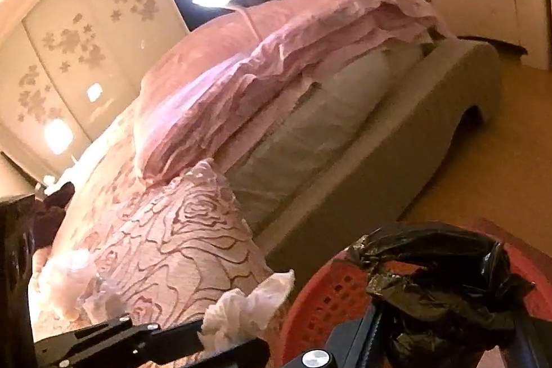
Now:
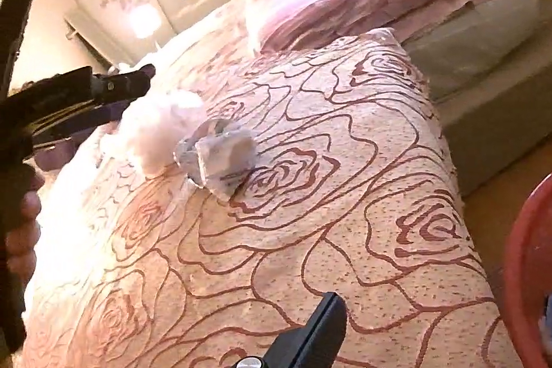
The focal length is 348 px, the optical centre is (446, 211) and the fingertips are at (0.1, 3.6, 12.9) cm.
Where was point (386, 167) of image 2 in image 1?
[181, 311]
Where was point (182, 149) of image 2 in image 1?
[79, 305]
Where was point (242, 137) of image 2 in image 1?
[110, 294]
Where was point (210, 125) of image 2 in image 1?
[93, 282]
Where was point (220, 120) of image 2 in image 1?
[100, 276]
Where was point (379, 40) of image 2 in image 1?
[195, 180]
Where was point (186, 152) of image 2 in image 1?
[81, 308]
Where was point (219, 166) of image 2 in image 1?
[102, 318]
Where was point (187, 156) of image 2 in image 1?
[83, 312]
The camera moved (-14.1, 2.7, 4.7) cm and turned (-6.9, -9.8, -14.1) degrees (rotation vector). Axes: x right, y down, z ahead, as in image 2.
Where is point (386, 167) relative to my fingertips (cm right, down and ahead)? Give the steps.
Match in image 1: (181, 311)
Lens distortion: too large to triangulate
Depth ~ 18.8 cm
Right of the camera = (x - centre x) * depth / focal length = (386 - 446) * 18.8 / 348 = -3.2 cm
Down from the camera = (y - centre y) * depth / focal length = (167 - 211) * 18.8 / 348 = -2.4 cm
From the fingertips = (right, down, depth) - fingertips = (-3.2, -2.4, 18.8) - (0.1, 3.6, 12.9) = (-3.3, -6.0, 5.9) cm
Is that point where the fingertips would close? no
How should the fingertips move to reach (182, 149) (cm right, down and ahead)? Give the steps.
Match in image 1: (79, 305)
Lens distortion: too large to triangulate
Depth ~ 20.7 cm
Right of the camera ~ -20.4 cm
Down from the camera ~ -4.8 cm
From the fingertips = (right, down, depth) - fingertips = (-20.4, -4.8, 20.7) - (0.1, 3.6, 12.9) = (-20.5, -8.4, 7.8) cm
Is that point where the fingertips would close? no
